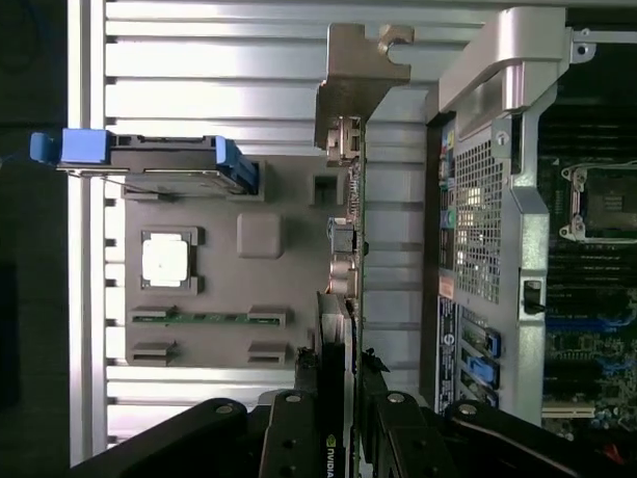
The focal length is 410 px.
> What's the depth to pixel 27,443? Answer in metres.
Around 1.246 metres.
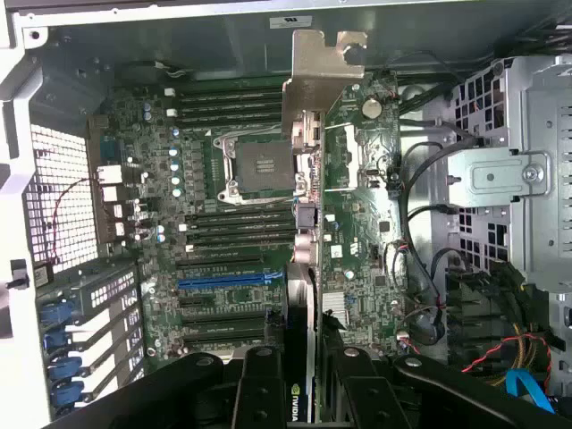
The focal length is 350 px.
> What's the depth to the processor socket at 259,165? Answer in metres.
Around 0.369 metres.
